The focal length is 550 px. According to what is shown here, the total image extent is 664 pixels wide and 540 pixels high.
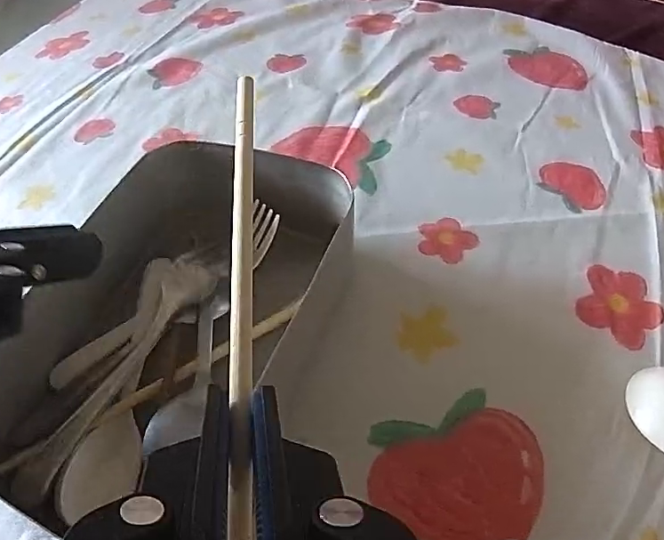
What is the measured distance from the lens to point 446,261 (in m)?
0.304

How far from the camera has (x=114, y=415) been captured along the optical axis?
23.0 cm

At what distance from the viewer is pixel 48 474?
0.206m

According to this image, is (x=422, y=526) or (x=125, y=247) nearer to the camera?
(x=422, y=526)

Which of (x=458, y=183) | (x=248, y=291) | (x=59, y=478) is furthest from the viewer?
(x=458, y=183)

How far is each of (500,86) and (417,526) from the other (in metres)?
0.355

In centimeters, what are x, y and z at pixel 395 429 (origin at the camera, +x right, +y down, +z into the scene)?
(3.0, 7.1, 23.9)

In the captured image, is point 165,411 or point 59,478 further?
point 165,411

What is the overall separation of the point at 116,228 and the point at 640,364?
290mm

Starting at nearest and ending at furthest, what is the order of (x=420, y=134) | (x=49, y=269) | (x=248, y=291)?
(x=248, y=291) < (x=49, y=269) < (x=420, y=134)

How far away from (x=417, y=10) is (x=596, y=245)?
1.127 feet

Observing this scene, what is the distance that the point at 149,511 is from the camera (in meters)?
0.075

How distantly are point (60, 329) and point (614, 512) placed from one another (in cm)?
28.0

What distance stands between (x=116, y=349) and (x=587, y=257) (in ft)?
0.889

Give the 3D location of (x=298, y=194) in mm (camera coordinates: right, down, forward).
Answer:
(-18, -40, 290)

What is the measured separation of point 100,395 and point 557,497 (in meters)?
0.218

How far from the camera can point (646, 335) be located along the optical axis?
267mm

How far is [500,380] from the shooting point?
0.833ft

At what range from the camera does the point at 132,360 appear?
25.2cm

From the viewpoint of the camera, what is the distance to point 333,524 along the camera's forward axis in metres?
0.077

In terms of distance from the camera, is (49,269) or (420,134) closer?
(49,269)

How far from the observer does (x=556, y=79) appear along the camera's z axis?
1.441 ft

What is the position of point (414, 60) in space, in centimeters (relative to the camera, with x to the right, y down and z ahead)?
(7.8, -18.4, 45.8)
